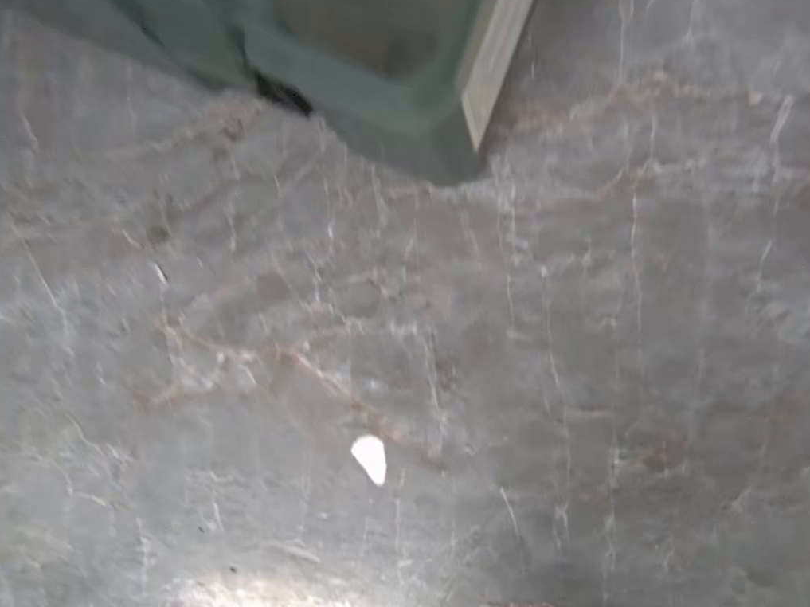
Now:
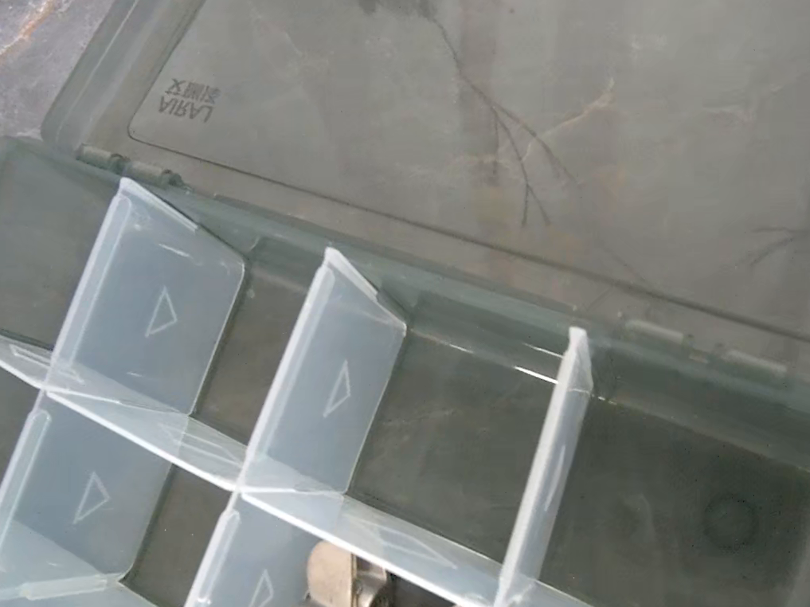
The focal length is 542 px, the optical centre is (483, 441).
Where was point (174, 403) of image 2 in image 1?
out of view
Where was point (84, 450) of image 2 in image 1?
out of view
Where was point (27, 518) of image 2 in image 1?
out of view
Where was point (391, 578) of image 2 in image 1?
out of view
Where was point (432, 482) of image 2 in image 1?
out of view
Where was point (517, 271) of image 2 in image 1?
out of view
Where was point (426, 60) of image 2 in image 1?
out of view
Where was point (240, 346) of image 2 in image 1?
out of view
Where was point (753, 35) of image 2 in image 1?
out of view
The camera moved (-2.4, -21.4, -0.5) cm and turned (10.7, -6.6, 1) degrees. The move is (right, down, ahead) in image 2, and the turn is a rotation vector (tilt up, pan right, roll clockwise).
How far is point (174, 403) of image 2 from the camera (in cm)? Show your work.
In image 1: out of view, so can't triangulate
Depth: about 20.0 cm
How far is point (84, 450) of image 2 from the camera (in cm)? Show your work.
In image 1: out of view, so can't triangulate
Depth: about 17.3 cm
